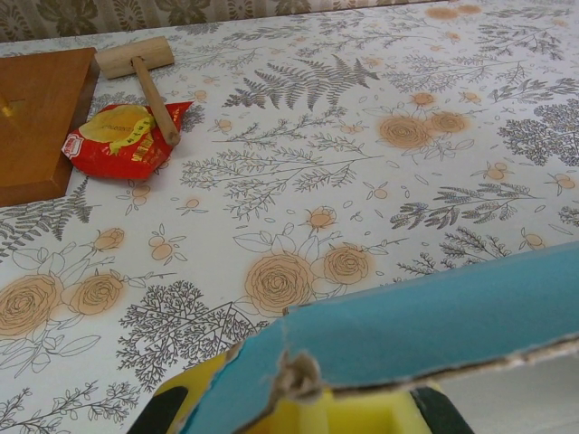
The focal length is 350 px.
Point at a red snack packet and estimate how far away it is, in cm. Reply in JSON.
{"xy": [119, 144], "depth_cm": 25.7}
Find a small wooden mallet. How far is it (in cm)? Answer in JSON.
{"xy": [141, 56], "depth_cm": 35.6}
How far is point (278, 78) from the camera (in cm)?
35.8
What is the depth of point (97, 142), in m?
0.258
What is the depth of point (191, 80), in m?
0.360
